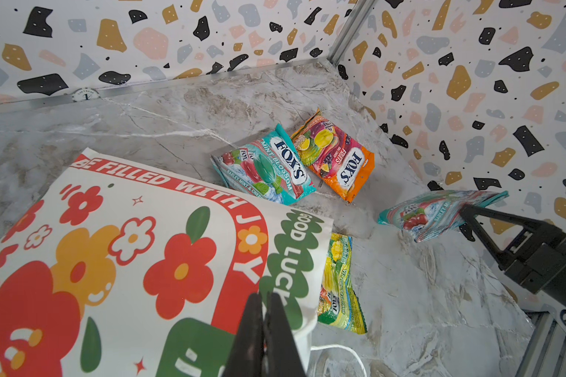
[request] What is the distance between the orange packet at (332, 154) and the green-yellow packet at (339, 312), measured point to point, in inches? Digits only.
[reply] 9.9
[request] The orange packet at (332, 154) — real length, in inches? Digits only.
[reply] 6.3
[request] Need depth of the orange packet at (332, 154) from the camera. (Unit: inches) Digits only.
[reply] 18.8
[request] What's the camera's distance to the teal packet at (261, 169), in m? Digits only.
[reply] 0.407
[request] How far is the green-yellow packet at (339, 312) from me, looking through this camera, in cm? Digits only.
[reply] 34.6
